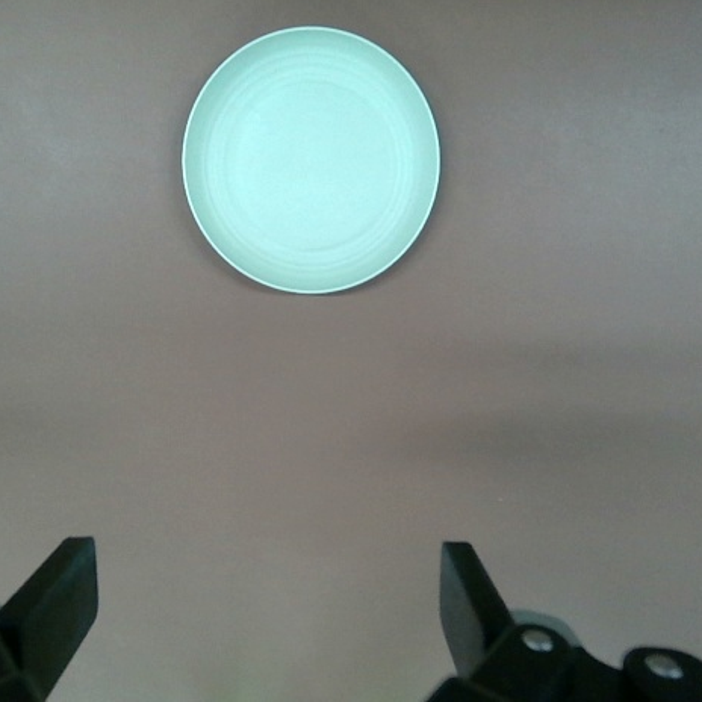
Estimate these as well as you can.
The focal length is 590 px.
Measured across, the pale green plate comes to 22.8 cm.
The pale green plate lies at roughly 53.0 cm from the camera.
